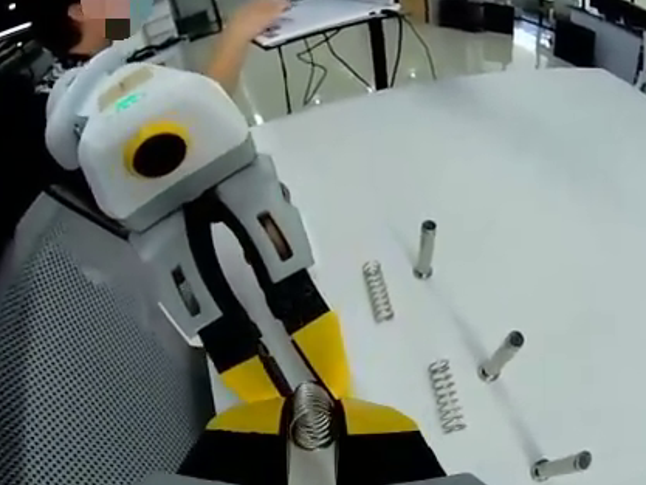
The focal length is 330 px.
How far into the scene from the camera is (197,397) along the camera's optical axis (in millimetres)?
235

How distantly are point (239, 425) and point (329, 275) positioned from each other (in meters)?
0.211

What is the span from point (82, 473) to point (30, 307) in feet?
0.357

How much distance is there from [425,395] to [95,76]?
0.885 feet

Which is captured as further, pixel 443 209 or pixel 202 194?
pixel 443 209

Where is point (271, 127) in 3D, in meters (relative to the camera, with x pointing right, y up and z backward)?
(-0.081, 0.188, -0.507)

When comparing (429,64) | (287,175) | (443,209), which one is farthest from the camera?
(429,64)

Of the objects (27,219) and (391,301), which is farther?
(391,301)

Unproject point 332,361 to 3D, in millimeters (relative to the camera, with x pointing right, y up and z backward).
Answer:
(4, -51, -134)

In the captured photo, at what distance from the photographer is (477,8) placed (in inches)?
124.68

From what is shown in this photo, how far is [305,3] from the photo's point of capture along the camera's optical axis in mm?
582

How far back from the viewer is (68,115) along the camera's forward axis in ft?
0.331

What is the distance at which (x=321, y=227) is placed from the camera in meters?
0.333

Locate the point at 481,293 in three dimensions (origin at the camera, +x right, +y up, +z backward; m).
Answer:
(0.134, -0.042, -0.252)

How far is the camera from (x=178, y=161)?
0.391 ft

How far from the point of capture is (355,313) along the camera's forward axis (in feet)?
0.850

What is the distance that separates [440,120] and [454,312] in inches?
12.96

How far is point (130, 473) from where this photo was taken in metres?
0.142

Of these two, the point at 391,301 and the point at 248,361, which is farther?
the point at 391,301

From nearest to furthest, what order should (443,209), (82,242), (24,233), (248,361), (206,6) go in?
(248,361), (24,233), (82,242), (443,209), (206,6)

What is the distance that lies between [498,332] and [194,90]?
25.4 centimetres

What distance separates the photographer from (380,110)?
49.7 centimetres

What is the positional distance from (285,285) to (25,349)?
16.7cm
